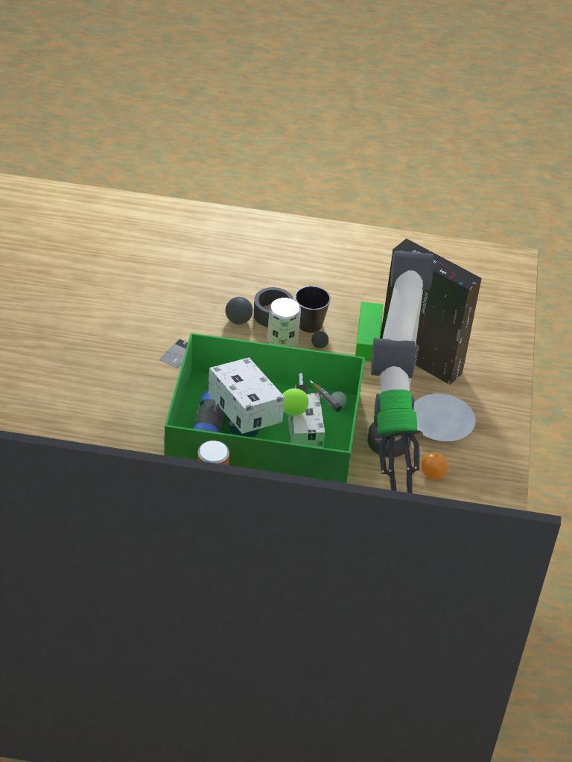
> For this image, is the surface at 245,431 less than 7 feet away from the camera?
No.
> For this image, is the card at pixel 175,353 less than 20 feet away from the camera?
Yes.
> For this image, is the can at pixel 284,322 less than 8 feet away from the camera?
No.
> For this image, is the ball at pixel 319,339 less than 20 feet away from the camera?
Yes.
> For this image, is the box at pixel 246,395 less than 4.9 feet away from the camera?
No.
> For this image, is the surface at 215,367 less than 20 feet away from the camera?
Yes.
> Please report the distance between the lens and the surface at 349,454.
Roughly 10.2 feet.
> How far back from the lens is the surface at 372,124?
Roughly 18.3 feet.
